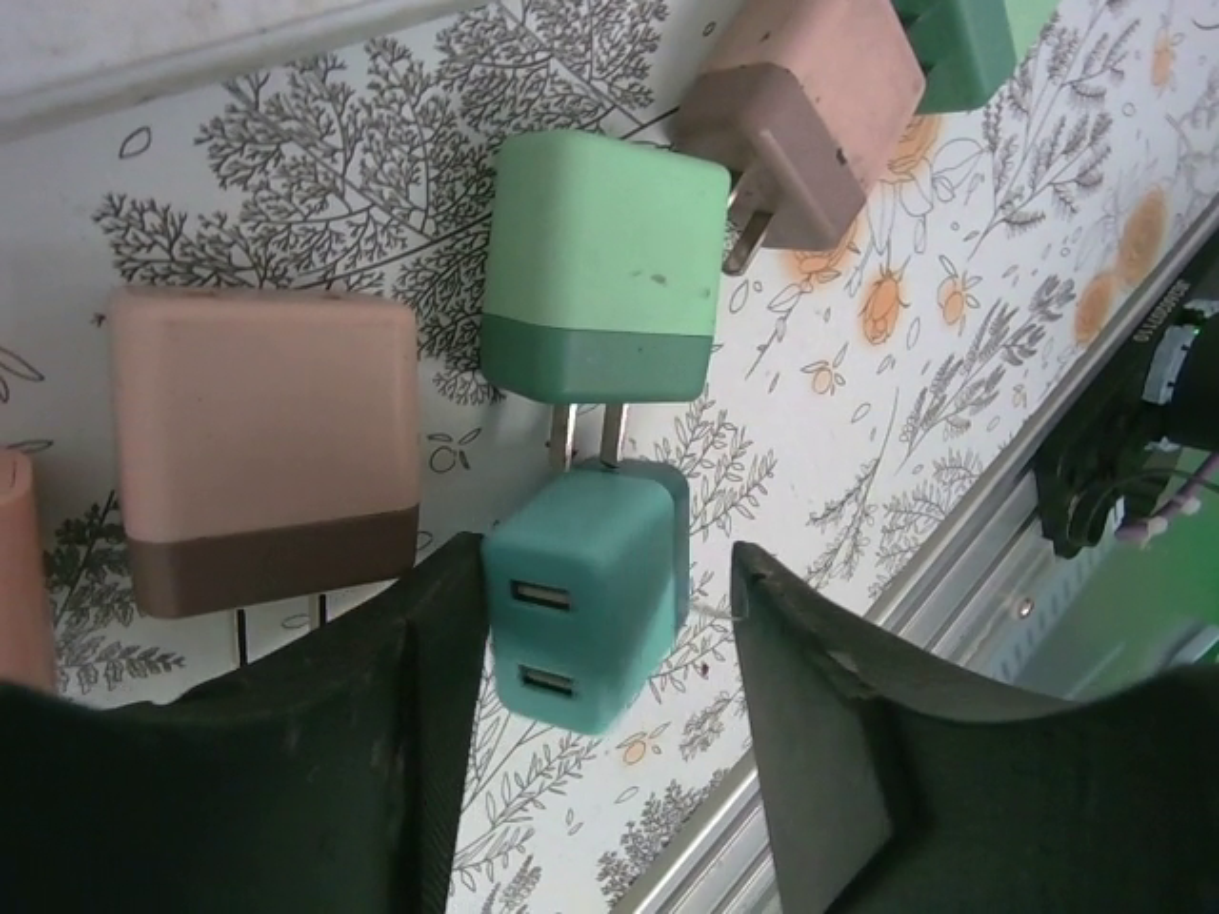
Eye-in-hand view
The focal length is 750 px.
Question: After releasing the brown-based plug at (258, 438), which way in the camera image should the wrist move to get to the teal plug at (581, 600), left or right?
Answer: Right

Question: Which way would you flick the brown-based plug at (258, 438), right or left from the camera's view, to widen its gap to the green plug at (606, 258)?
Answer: Left

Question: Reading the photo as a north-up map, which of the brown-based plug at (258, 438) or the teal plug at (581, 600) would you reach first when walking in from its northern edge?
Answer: The brown-based plug

